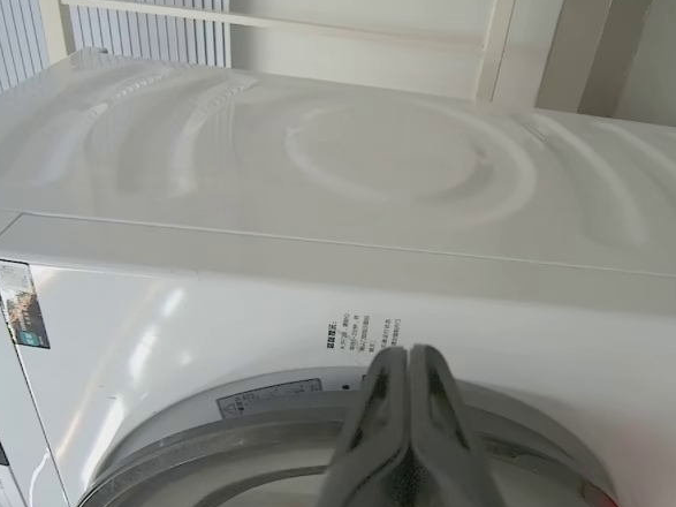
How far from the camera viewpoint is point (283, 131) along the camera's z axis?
0.60 m

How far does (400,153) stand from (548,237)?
182mm

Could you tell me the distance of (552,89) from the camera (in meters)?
1.31

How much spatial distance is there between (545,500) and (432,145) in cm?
36.2

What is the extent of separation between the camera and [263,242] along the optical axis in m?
0.42

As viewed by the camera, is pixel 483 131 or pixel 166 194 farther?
pixel 483 131

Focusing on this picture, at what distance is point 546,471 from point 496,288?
0.14 meters

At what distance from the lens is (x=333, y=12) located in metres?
1.33

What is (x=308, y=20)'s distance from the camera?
4.406 feet

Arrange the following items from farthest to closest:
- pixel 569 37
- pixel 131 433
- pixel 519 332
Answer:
pixel 569 37, pixel 131 433, pixel 519 332

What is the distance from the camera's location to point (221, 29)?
1.28 metres

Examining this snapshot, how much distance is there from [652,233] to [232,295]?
1.206 ft

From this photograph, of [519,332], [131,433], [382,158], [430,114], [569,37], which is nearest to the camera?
[519,332]

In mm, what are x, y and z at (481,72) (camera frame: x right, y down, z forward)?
(332, -417, 1336)

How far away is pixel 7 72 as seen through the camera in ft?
4.29

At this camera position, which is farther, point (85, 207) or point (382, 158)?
point (382, 158)

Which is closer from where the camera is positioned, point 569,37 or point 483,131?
point 483,131

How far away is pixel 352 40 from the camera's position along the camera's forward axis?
1.35 metres

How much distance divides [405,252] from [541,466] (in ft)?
0.60

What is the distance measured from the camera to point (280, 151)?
555mm

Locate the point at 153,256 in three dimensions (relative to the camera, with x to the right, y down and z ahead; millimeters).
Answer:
(-126, 4, 399)

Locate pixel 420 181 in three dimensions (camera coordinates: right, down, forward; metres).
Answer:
(0.075, -0.065, 0.524)

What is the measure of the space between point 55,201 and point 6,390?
0.512 ft
